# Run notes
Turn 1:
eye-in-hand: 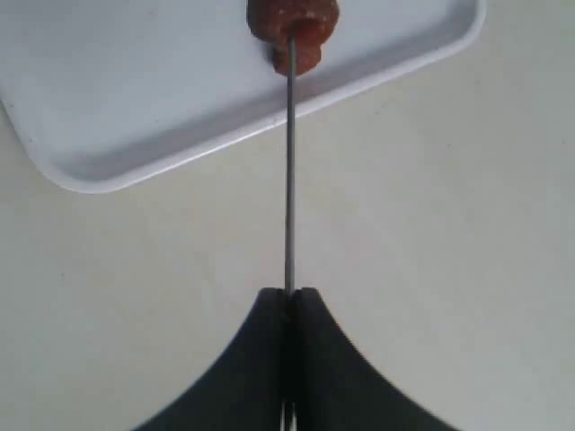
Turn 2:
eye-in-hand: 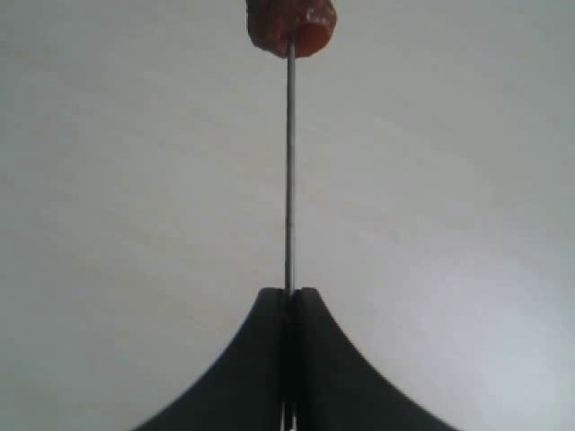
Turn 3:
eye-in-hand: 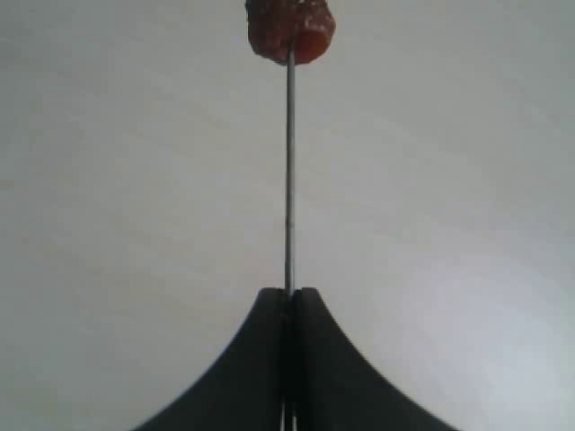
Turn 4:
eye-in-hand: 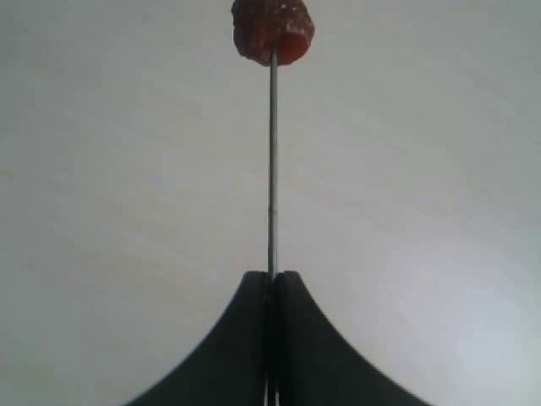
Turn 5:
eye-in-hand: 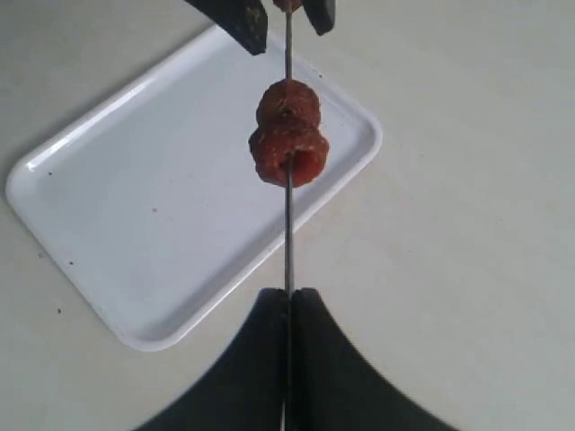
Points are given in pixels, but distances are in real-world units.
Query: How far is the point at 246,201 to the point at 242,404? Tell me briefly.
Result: roughly 11.3 inches
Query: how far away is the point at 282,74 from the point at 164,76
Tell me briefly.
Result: Roughly 4.1 inches in a straight line.
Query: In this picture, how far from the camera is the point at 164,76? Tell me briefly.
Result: The point at 164,76 sits about 15.5 inches away.
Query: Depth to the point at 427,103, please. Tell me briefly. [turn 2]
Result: Approximately 13.9 inches.
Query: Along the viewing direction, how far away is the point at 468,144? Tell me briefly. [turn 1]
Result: 10.3 inches, roughly.
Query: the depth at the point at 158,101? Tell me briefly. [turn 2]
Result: I'd say 11.2 inches.
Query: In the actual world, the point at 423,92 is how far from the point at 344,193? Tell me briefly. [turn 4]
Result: Estimated: 4.6 inches.
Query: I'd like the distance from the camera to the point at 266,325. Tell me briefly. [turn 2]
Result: Depth: 3.7 inches.
